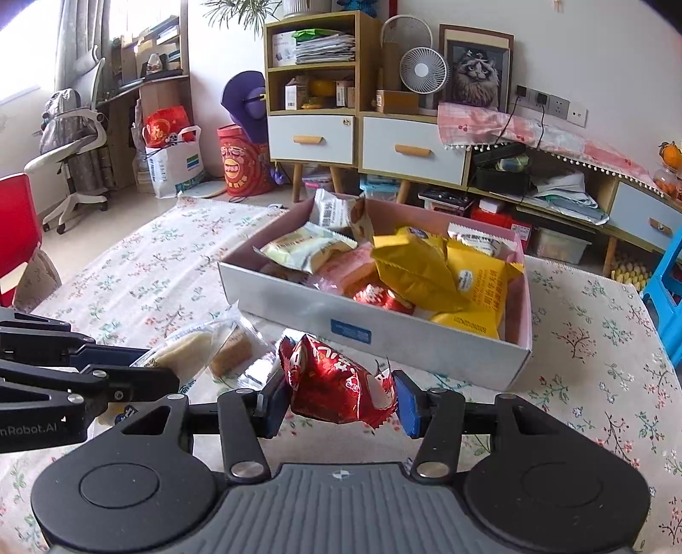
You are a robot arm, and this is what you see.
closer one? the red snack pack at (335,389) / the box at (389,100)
red snack pack

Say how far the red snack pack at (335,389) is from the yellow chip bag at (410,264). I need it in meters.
0.114

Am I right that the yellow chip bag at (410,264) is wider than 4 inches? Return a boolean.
False

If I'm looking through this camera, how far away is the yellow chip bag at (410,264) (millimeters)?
208

